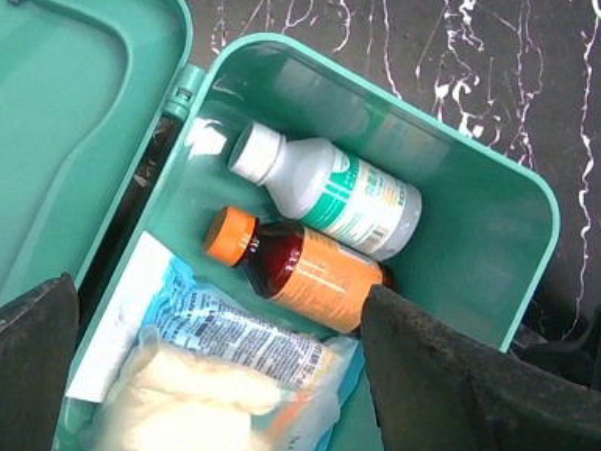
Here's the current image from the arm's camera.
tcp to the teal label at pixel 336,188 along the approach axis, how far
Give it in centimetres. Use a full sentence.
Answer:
The forward distance from the fingertips along the gripper's axis to the teal label at pixel 336,188 is 12.9 centimetres.
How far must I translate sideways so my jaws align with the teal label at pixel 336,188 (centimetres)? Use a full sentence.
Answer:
In the left-right direction, the teal label at pixel 336,188 is displaced from the claw by 5.8 centimetres to the right.
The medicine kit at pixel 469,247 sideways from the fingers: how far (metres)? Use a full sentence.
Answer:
The side-to-side move that centers the gripper on the medicine kit at pixel 469,247 is 0.117 metres to the right.
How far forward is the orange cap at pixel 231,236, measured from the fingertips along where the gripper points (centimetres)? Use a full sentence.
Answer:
For the fingertips to be even with the orange cap at pixel 231,236, the arm must advance 11.1 centimetres.
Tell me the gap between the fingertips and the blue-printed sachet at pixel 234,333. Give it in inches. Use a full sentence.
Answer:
Distance from the claw tips to the blue-printed sachet at pixel 234,333 is estimated at 6.9 inches.
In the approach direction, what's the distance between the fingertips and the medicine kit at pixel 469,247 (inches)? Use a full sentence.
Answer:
The remaining forward travel before the fingers are even with the medicine kit at pixel 469,247 is 3.7 inches.
